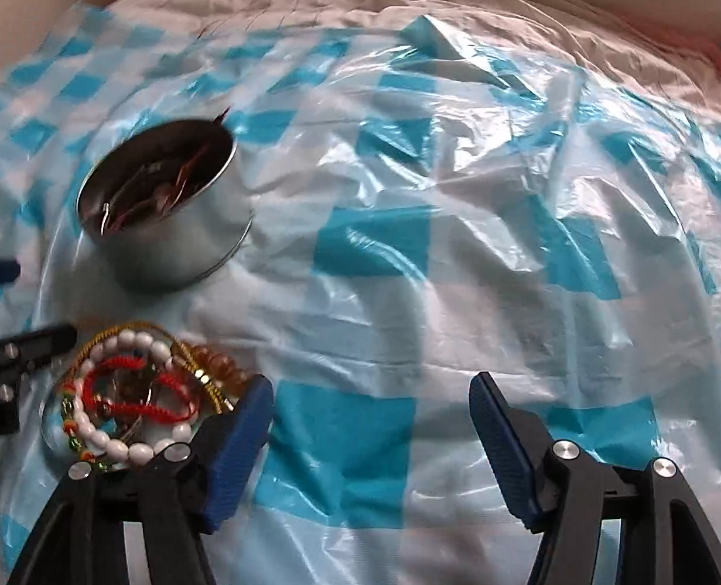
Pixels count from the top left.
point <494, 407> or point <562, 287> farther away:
Point <562, 287>
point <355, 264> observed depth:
17.3 cm
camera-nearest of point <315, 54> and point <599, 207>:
Point <599, 207>
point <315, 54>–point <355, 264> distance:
35.1 cm
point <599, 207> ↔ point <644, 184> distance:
4.8 cm
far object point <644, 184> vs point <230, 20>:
Point <230, 20>
